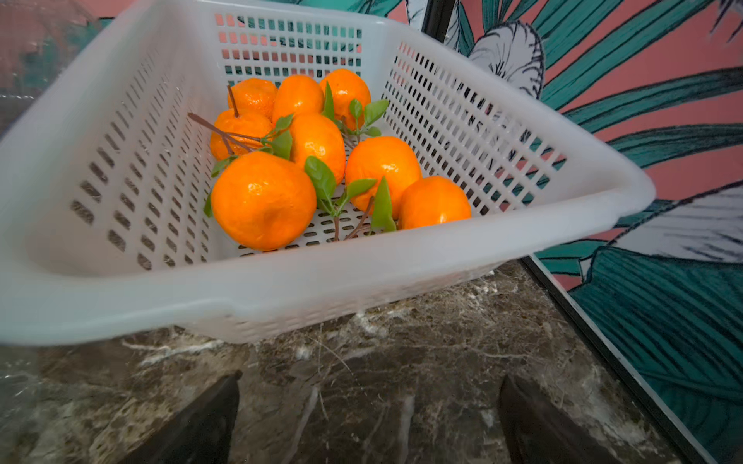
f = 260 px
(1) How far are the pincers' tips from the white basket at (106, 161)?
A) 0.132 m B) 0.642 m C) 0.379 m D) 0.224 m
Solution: A) 0.132 m
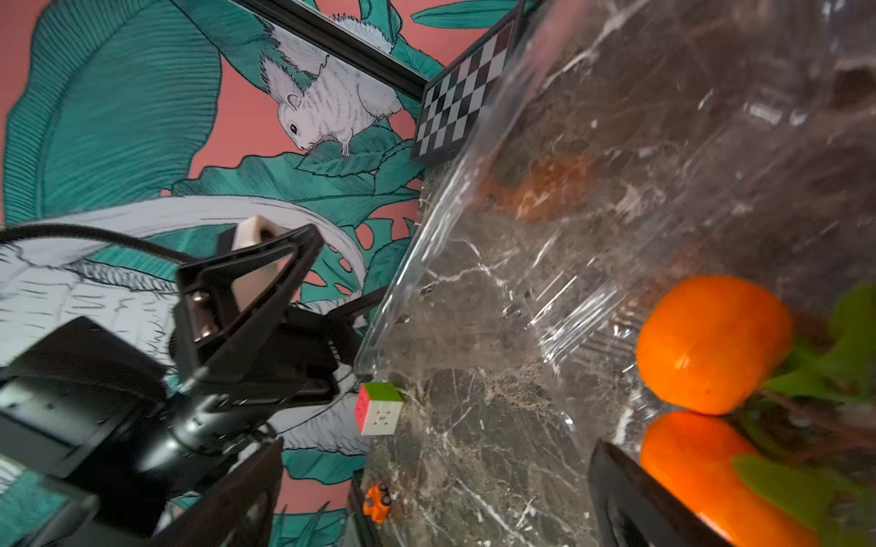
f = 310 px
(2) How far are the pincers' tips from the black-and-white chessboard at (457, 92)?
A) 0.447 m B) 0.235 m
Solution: A) 0.447 m
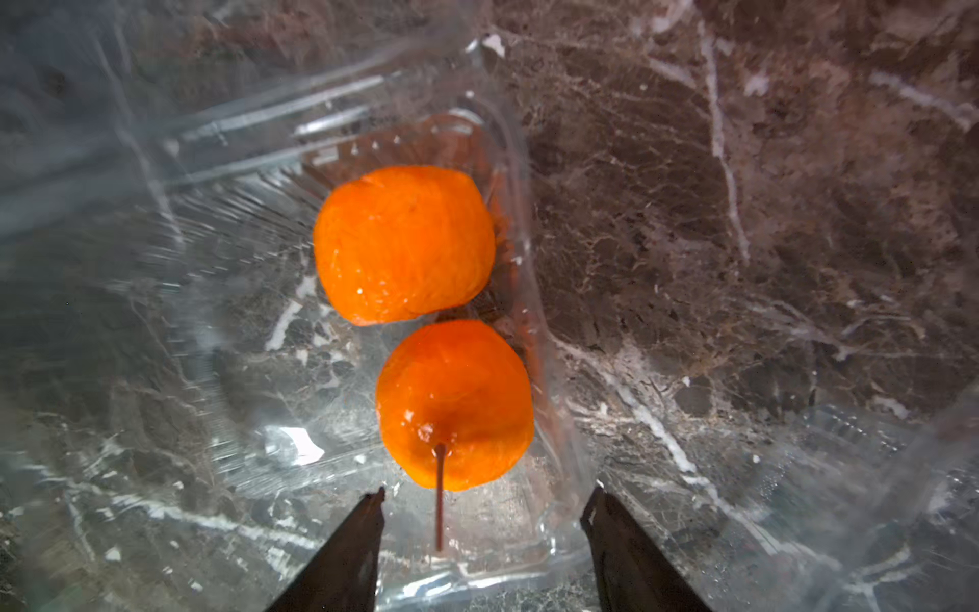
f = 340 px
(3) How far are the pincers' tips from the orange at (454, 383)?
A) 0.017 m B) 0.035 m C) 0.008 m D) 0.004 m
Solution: B) 0.035 m
